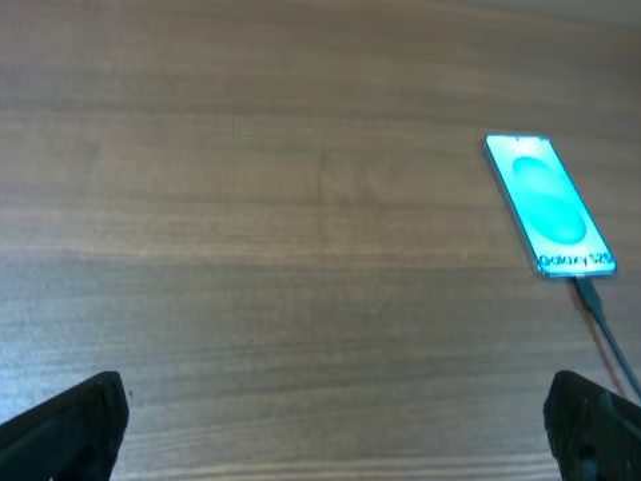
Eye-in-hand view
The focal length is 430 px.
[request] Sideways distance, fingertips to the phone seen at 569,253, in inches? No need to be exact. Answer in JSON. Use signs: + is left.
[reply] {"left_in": -7}
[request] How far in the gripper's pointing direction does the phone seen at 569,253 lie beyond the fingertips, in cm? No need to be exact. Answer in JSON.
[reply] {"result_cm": 23}
